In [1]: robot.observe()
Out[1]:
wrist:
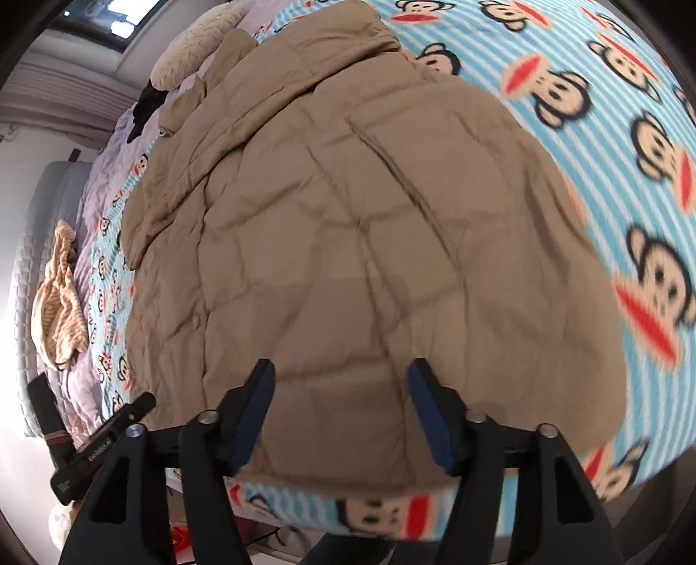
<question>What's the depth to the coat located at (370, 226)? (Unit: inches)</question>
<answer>5.7 inches.</answer>
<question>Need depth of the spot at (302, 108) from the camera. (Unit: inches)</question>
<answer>7.6 inches.</answer>
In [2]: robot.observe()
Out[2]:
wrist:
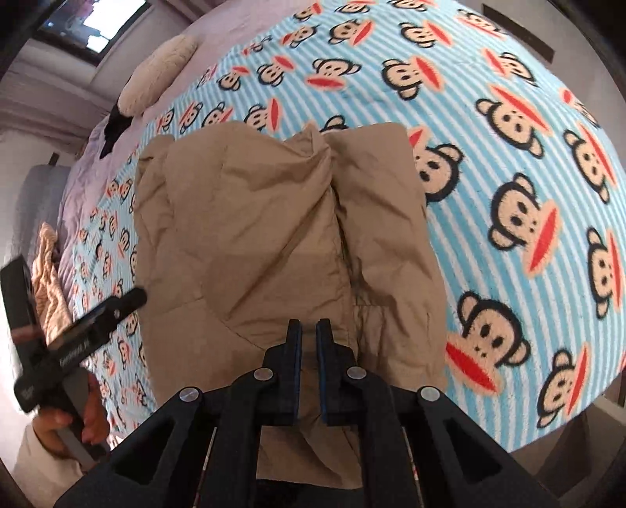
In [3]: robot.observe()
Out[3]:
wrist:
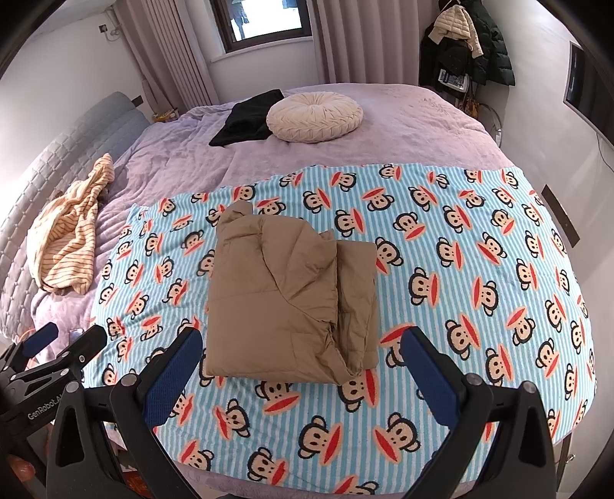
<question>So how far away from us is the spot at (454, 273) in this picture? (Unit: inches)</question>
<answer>16.7 inches.</answer>
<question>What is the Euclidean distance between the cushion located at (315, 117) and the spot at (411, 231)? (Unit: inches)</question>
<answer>20.2 inches.</answer>
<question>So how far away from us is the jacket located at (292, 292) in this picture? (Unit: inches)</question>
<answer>13.9 inches.</answer>
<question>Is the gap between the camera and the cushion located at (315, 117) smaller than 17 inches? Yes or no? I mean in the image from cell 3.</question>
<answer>No.</answer>
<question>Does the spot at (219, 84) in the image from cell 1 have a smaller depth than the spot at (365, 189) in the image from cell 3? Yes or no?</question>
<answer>Yes.</answer>
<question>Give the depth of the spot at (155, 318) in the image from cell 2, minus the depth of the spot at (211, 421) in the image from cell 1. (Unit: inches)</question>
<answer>4.2 inches.</answer>
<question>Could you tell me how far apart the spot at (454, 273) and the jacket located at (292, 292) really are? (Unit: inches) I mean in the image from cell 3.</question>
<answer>13.8 inches.</answer>
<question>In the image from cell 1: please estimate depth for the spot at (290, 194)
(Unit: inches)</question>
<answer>7.1 inches.</answer>
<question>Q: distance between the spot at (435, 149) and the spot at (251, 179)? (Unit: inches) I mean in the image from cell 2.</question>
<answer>6.7 inches.</answer>
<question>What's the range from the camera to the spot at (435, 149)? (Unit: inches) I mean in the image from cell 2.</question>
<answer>7.2 inches.</answer>
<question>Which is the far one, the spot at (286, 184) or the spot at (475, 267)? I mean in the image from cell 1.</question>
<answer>The spot at (286, 184).</answer>
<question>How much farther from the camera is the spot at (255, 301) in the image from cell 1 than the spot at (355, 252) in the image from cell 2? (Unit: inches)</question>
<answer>1.4 inches.</answer>
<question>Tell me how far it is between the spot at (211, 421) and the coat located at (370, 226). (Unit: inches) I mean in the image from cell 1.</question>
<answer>4.9 inches.</answer>
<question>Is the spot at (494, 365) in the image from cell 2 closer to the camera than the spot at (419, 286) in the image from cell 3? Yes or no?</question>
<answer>Yes.</answer>
